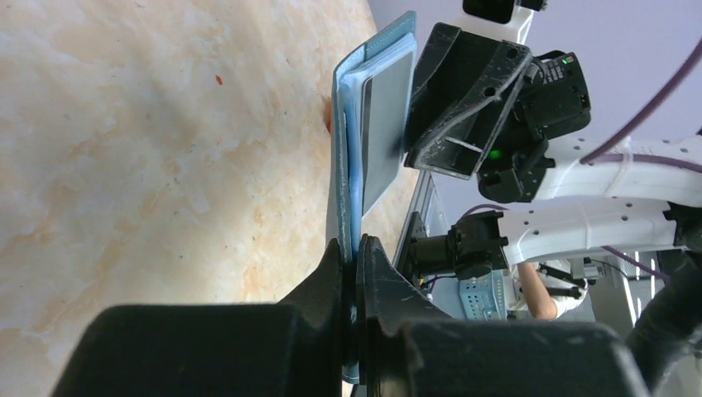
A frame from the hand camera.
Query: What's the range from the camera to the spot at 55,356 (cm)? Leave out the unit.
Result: 14.5
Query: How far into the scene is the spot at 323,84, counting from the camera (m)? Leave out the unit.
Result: 0.419
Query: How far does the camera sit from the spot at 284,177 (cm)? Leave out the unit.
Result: 31.5
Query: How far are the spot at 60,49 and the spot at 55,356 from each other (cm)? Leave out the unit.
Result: 13.8
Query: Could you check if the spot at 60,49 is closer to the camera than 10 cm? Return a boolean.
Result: false
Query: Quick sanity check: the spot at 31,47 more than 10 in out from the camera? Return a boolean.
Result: false
